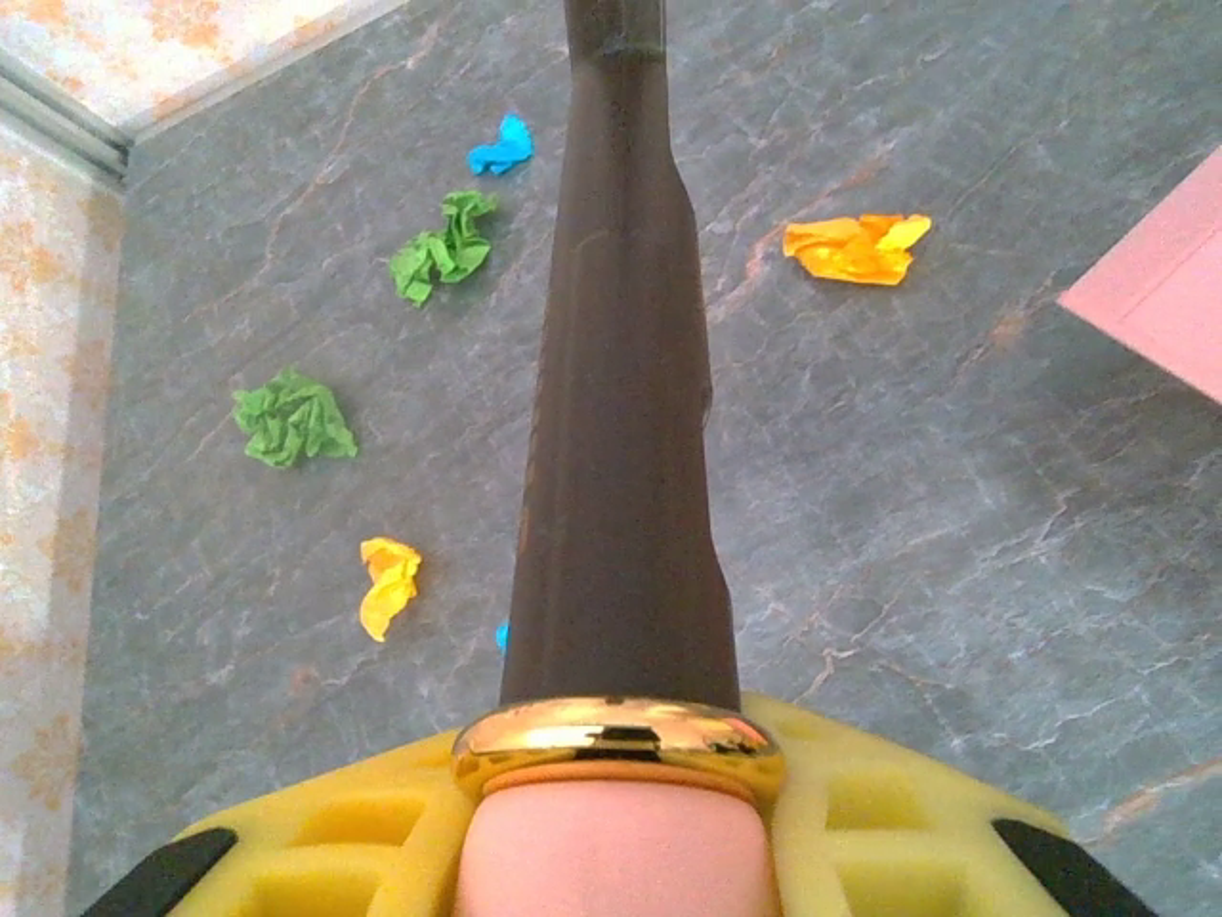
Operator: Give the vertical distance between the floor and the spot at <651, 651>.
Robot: 25.7 centimetres.
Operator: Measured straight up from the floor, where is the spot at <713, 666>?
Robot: 25.1 centimetres.
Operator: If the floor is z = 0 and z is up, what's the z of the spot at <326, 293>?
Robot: 0.0 centimetres.
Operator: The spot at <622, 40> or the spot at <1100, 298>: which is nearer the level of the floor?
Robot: The spot at <1100, 298>.
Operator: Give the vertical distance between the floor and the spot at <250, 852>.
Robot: 27.1 centimetres.
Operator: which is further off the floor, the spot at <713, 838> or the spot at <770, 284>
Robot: The spot at <713, 838>.
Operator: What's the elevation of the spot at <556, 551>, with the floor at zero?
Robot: 25.7 centimetres.
